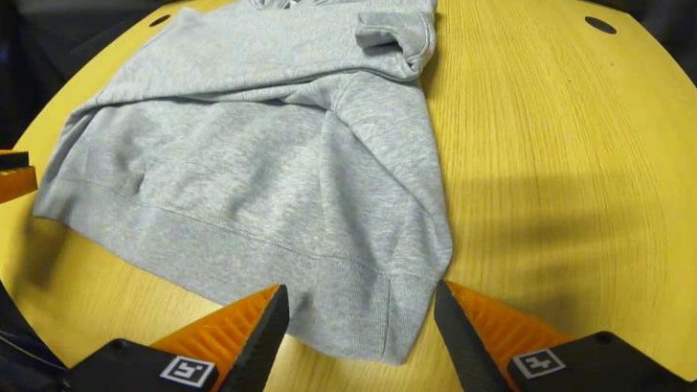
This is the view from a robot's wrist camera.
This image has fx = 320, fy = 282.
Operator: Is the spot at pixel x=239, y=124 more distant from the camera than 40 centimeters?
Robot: Nope
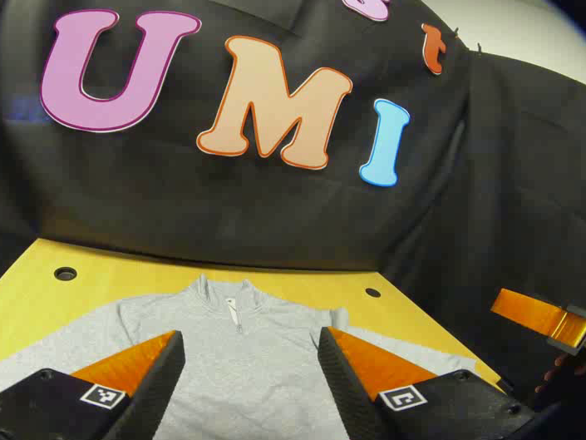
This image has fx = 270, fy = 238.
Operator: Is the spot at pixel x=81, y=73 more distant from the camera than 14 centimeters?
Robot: Yep
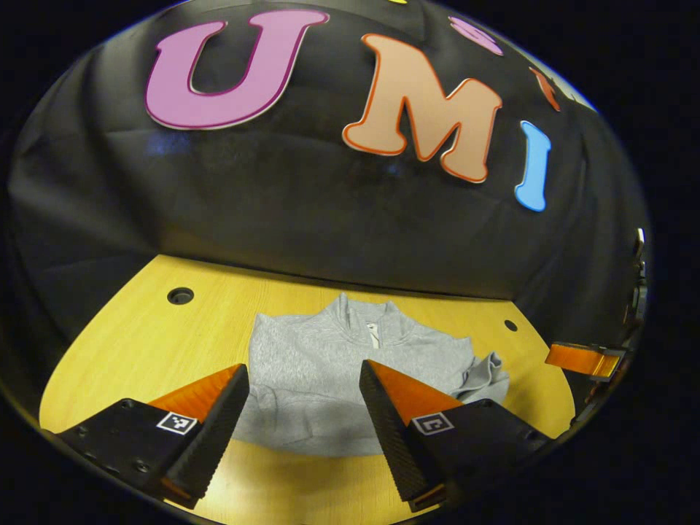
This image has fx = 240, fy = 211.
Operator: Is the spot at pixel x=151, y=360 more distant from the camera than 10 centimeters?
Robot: Yep
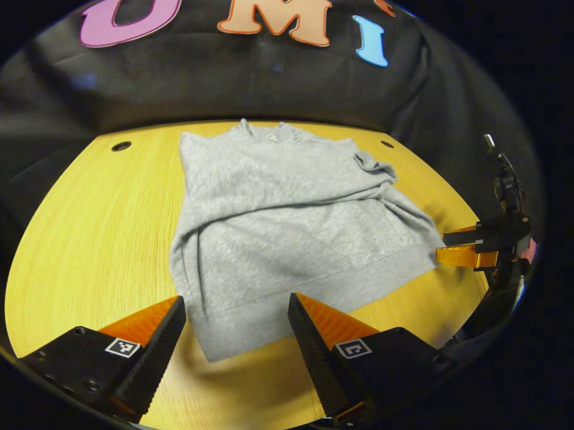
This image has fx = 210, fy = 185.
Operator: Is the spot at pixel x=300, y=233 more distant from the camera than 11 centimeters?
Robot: Yep
